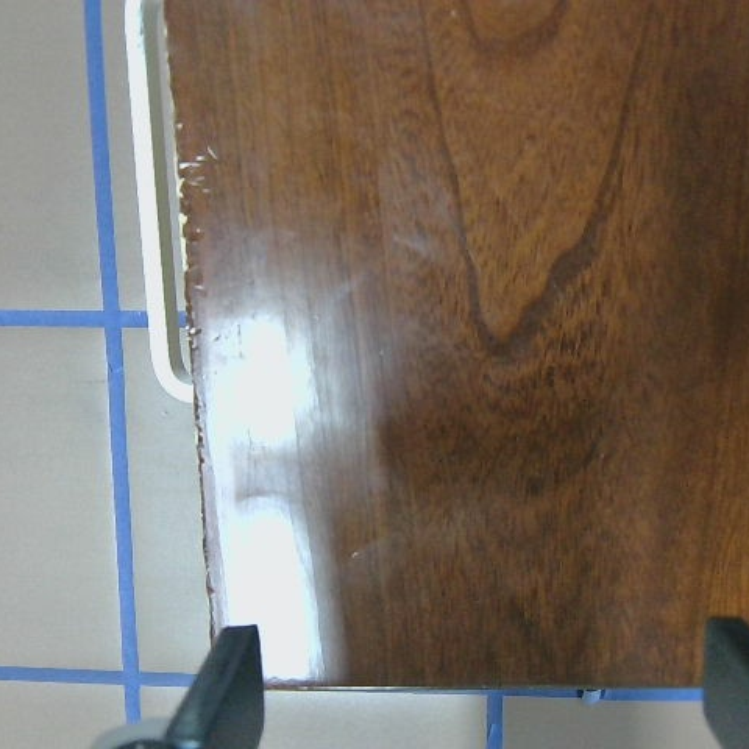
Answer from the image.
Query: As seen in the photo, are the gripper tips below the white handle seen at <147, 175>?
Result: Yes.
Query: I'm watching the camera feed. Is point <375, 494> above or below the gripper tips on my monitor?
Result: Point <375, 494> appears above the gripper tips in the picture.
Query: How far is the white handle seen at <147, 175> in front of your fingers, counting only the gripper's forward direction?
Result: The white handle seen at <147, 175>: 0.134 m.
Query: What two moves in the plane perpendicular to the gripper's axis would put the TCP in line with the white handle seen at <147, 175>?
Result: It's 0.119 m to the left and 0.121 m up.
